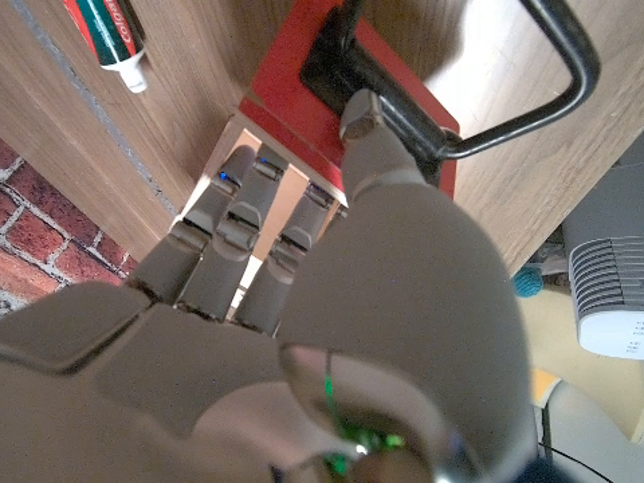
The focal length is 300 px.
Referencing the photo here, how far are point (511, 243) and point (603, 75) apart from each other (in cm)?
15.4

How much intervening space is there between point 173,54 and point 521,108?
0.26 meters

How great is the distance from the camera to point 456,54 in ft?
0.64

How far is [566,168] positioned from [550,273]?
1212 mm

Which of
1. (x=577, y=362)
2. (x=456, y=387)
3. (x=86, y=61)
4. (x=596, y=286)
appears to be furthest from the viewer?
(x=577, y=362)

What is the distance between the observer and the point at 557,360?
1545 mm

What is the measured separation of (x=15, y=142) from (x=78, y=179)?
0.09 meters

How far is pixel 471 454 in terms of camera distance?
46 millimetres

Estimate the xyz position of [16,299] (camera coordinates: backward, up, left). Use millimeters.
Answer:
(-451, -93, 527)

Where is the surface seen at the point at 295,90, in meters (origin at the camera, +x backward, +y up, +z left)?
(-0.119, 0.055, 0.011)

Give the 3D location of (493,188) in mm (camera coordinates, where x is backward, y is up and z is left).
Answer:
(-268, 40, -139)

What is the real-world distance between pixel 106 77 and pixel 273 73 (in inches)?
10.13

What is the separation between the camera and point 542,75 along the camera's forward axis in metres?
0.20

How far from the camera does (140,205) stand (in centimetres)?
45.4

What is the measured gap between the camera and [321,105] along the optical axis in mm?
123

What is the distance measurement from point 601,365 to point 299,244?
5.949 feet

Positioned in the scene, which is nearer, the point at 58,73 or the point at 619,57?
the point at 619,57

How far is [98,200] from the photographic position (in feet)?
1.58

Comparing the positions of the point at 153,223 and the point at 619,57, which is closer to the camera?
the point at 619,57

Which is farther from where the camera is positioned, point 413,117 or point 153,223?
point 153,223

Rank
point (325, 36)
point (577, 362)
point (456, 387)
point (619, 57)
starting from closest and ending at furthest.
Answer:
point (456, 387), point (325, 36), point (619, 57), point (577, 362)

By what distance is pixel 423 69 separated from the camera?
0.21m

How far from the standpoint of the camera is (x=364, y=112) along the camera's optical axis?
0.373 feet
